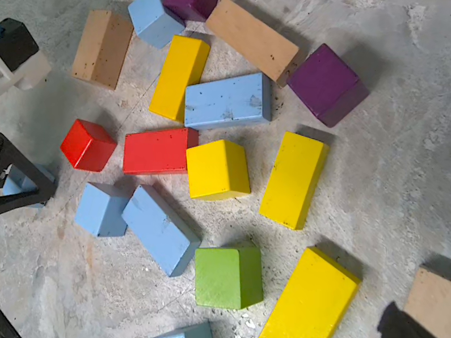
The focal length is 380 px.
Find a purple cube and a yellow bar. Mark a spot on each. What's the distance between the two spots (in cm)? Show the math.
Purple cube: pixel (327, 85), depth ≈ 21.0 cm
Yellow bar: pixel (188, 55), depth ≈ 28.8 cm
Gap across the image ≈ 7.9 cm
Depth gap = 28.8 - 21.0 = 7.8 cm
Total distance = √(gap across the image² + depth gap²) = √(7.9² + 7.8²) = 11.1 cm
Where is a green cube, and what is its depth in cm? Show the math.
Pixel: (225, 267)
Edges: (195, 279), (261, 275)
Span in pixels = √((261 - 195)² + (279 - 275)²) = 66 px
Physical span ≈ 3.9 cm
Distance = focal length × physical span / span in pixels = 380 × 3.9 / 66 = 22.5 cm
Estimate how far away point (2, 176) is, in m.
0.311
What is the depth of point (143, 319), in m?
0.275
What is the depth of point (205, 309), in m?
0.251
